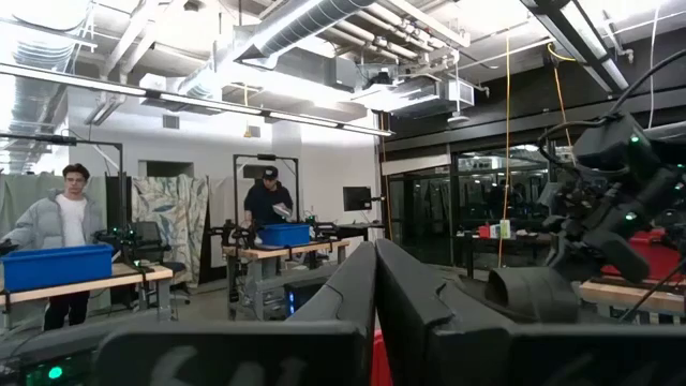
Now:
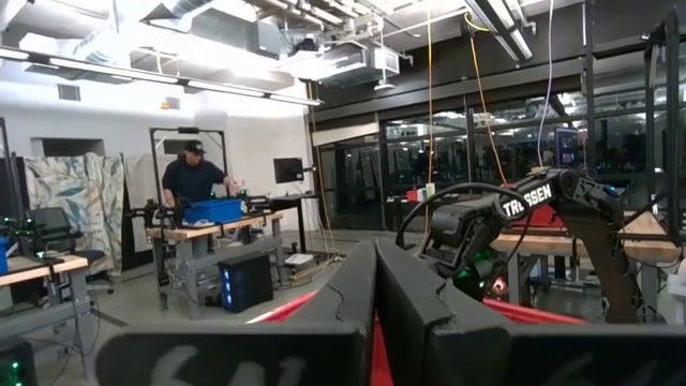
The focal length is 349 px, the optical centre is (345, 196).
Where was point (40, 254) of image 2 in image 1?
[136, 262]
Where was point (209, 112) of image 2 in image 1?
[286, 140]
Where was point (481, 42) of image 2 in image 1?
[564, 73]
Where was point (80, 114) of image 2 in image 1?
[178, 140]
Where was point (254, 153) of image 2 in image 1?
[325, 181]
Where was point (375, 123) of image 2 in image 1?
[447, 155]
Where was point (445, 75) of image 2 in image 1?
[524, 107]
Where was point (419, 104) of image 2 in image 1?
[495, 136]
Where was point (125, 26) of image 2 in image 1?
[222, 65]
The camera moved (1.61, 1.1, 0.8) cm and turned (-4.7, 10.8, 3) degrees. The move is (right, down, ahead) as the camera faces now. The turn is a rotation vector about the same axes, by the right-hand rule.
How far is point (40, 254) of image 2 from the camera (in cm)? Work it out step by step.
Match in image 1: (136, 262)
Lens distortion: small
Without the rotation = (136, 262) rotated by (4.7, -10.8, -3) degrees = (42, 254)
Parallax in x = 42 - 40 = 2 px, too small to triangulate
Depth ~ 255.8 cm
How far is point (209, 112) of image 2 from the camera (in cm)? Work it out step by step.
Match in image 1: (286, 140)
Lens distortion: small
Without the rotation = (286, 140) rotated by (4.7, -10.8, -3) degrees = (210, 111)
Parallax in x = 210 - 209 = 1 px, too small to triangulate
Depth ~ 573.5 cm
